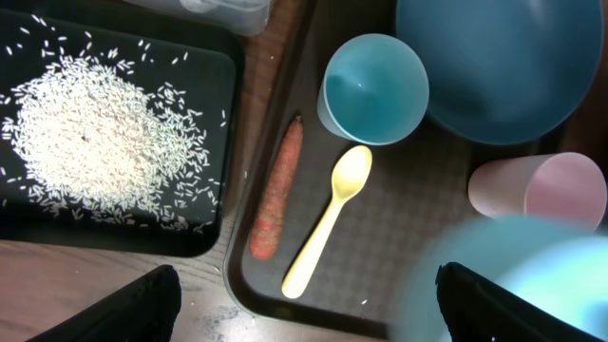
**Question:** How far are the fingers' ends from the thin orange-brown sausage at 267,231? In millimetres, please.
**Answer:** ~177 mm

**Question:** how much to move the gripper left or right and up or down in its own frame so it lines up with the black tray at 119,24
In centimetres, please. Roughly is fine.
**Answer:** left by 16 cm, up by 7 cm

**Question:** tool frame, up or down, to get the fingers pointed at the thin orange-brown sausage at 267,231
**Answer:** down

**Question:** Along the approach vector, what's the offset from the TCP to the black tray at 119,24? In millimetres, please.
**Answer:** ~215 mm

